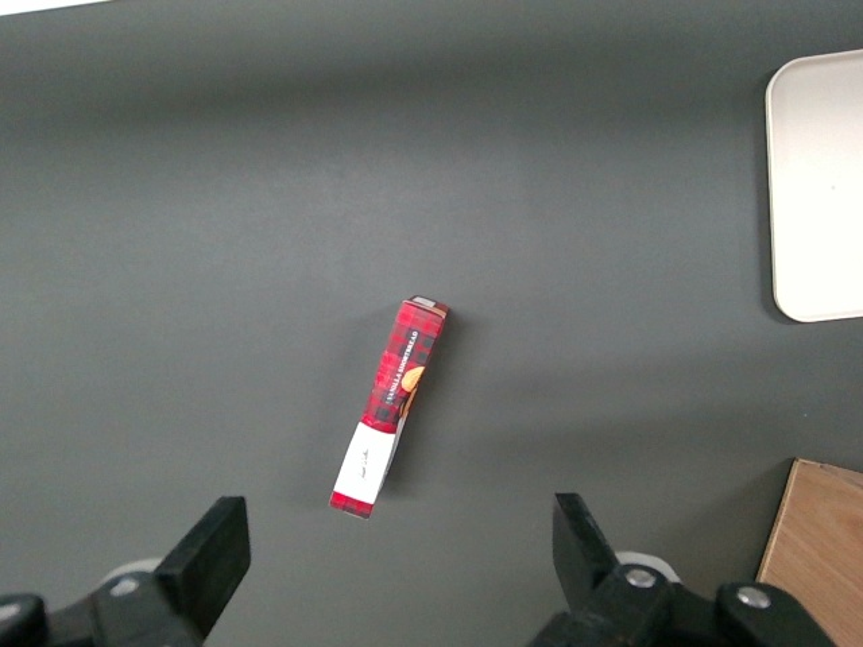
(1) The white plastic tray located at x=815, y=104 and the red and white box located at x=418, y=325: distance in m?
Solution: The vector from the white plastic tray located at x=815, y=104 to the red and white box located at x=418, y=325 has a length of 0.456 m.
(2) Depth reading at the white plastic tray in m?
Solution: The white plastic tray is at a depth of 0.522 m.
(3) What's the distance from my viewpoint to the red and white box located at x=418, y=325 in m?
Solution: The z-distance from the camera to the red and white box located at x=418, y=325 is 0.478 m.
